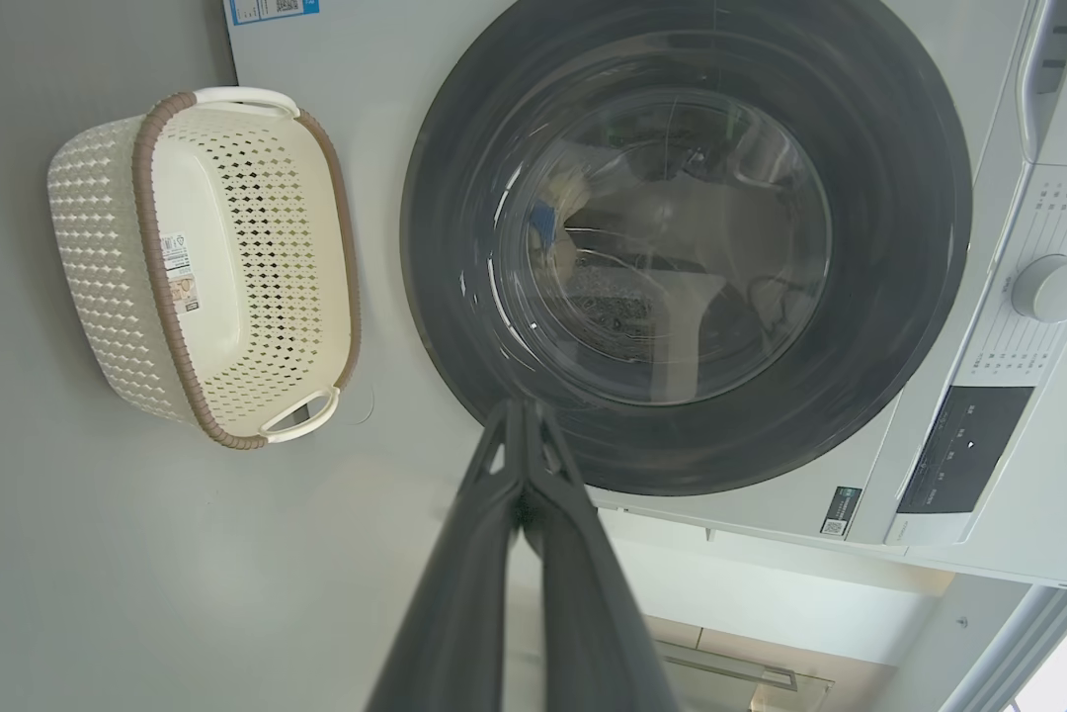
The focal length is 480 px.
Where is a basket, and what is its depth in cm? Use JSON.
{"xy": [198, 186], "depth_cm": 49.3}
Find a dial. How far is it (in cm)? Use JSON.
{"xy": [1054, 288], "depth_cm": 37.0}
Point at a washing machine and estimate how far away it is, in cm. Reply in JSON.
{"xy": [738, 216], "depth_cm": 44.6}
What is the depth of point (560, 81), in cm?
40.9
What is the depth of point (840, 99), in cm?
35.6
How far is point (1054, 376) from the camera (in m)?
0.41
